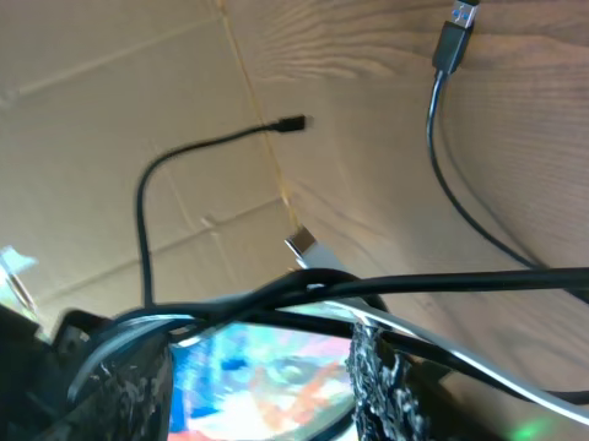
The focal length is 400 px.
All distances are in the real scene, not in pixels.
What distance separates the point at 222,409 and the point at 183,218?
55.4 cm

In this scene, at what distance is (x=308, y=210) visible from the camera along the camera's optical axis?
0.770m

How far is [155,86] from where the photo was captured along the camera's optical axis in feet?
2.401

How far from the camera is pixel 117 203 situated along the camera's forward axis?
774mm

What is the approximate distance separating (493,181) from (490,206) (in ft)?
0.068

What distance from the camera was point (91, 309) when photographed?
82.7 centimetres

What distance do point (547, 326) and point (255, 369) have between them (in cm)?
87.3

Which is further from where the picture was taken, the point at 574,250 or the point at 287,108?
the point at 287,108

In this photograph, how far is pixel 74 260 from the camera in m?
0.780

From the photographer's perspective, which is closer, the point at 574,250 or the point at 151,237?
the point at 574,250

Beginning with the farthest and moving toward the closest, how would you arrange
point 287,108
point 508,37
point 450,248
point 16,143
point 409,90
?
1. point 16,143
2. point 287,108
3. point 450,248
4. point 409,90
5. point 508,37

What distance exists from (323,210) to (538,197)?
438 millimetres

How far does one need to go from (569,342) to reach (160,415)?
27.5 cm

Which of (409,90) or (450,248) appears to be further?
(450,248)

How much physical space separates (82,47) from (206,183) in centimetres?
33.9

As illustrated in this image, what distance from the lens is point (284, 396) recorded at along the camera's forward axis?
3.601 ft

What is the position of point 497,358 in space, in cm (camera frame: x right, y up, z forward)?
(17.0, -11.6, 35.4)

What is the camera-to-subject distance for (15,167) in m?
0.689

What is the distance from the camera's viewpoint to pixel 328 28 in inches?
15.18

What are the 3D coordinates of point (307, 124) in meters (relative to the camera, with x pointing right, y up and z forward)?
(0.016, 0.134, 0.560)

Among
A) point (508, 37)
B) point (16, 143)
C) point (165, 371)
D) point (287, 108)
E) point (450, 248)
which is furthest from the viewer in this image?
point (16, 143)

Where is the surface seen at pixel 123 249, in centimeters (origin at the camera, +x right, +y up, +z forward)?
(-36.2, -6.1, 80.8)

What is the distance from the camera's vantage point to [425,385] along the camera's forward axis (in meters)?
0.067
